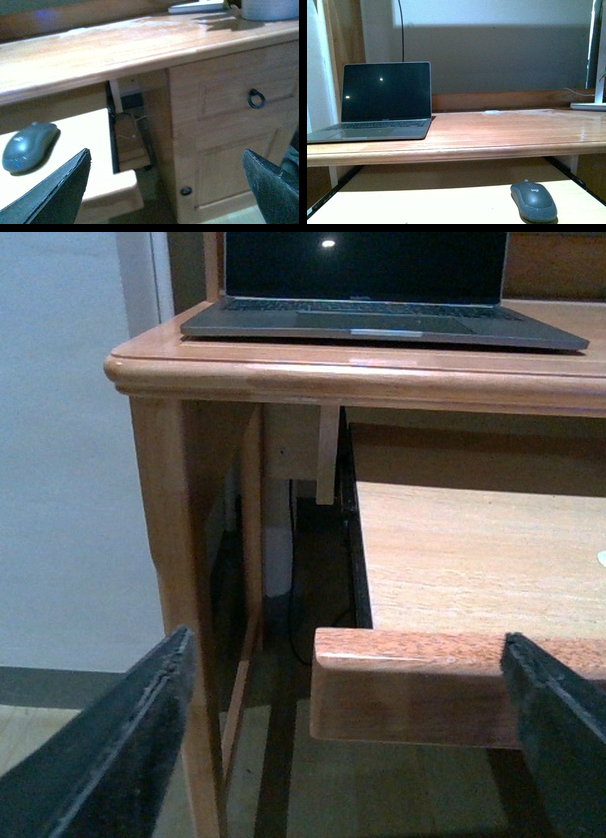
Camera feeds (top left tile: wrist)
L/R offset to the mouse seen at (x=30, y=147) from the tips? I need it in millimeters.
Left: 164 mm
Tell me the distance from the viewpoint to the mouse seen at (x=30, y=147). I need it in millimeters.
240 mm
